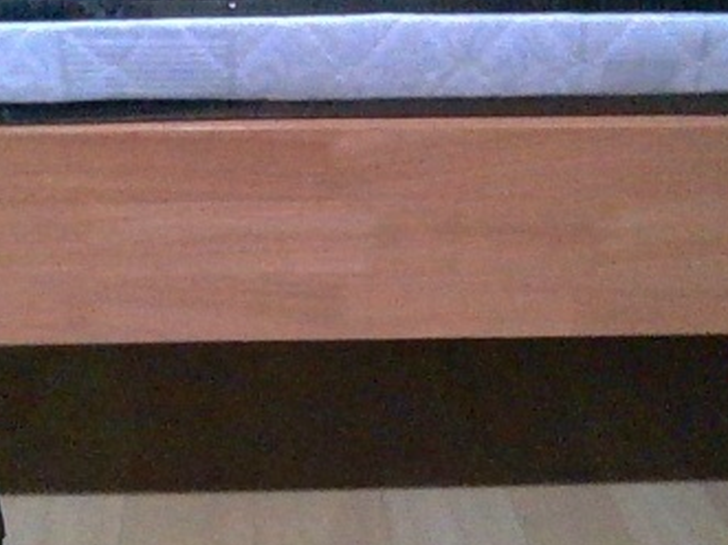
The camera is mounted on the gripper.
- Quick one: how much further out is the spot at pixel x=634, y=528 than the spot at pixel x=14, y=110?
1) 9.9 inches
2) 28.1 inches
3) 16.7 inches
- 1) 9.9 inches
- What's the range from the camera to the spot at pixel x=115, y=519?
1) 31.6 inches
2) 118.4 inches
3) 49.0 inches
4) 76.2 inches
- 1) 31.6 inches
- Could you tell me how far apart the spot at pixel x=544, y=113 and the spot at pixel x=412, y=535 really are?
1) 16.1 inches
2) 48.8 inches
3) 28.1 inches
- 1) 16.1 inches
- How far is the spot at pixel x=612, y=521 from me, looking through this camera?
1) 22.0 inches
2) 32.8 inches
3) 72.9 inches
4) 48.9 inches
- 2) 32.8 inches
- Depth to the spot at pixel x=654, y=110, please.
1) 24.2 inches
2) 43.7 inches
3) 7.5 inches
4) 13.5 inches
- 1) 24.2 inches
